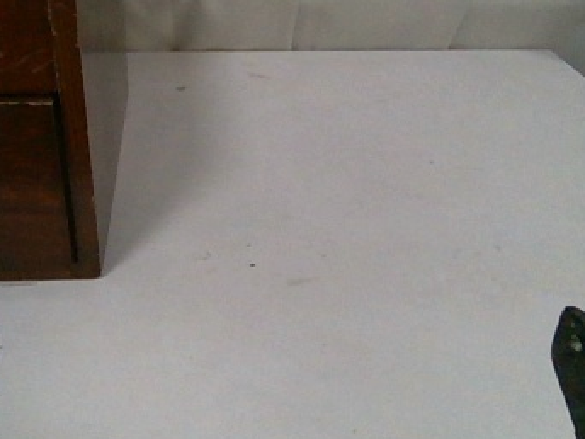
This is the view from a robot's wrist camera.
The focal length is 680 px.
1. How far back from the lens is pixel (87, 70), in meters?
About 0.328 meters.
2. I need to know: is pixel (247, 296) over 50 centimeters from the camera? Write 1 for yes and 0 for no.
0
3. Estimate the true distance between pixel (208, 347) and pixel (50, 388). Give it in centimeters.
About 8.3 centimeters.
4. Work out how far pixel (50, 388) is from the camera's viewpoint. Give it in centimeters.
About 32.7 centimeters.
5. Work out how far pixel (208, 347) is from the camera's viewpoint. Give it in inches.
About 14.2 inches.
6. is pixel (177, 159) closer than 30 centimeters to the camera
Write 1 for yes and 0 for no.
0
